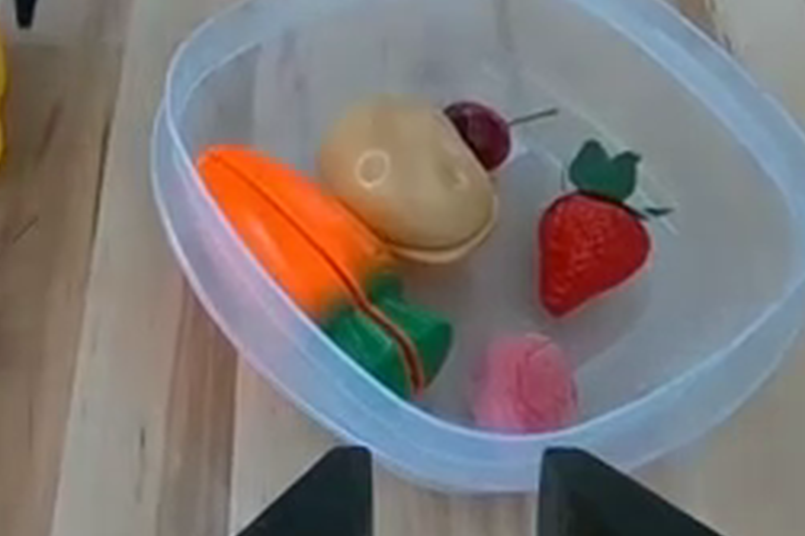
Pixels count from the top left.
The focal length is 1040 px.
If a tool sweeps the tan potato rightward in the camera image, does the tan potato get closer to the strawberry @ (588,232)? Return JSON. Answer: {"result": "yes"}
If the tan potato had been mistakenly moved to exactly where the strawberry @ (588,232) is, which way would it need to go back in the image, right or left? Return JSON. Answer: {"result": "left"}
